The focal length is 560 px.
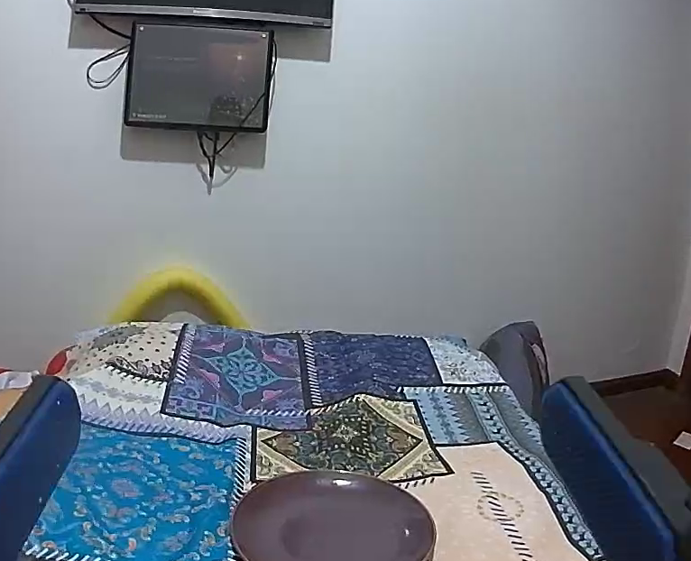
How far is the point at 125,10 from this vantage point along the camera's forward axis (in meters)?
1.27

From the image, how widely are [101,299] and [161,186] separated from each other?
0.39m

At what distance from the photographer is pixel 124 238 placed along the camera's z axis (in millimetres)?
1509

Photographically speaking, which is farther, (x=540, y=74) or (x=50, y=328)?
(x=540, y=74)

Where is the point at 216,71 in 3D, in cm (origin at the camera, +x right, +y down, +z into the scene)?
(-34.2, -55.5, 138.2)

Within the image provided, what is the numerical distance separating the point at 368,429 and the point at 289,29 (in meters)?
1.20

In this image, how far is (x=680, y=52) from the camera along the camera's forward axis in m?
1.86

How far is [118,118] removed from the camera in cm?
141.8

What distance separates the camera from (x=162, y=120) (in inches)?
54.26

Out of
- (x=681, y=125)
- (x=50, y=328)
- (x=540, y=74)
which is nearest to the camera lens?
(x=50, y=328)

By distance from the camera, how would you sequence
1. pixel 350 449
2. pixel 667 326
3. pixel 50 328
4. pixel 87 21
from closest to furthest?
pixel 350 449 < pixel 87 21 < pixel 50 328 < pixel 667 326

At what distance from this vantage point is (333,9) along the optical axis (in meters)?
1.49

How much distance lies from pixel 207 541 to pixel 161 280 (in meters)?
1.16

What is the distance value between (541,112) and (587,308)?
0.78 metres

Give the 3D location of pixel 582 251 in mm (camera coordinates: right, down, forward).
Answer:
(883, -93, 1937)

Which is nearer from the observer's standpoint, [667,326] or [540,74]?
[540,74]

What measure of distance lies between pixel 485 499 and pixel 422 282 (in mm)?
1229

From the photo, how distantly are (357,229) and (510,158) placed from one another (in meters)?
0.57

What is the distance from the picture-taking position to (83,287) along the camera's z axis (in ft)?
4.95

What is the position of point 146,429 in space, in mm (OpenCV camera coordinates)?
(-248, 194, 656)

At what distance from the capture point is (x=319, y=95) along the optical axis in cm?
154.7

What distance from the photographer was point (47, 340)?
1.52 meters

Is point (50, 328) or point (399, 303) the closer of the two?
point (50, 328)
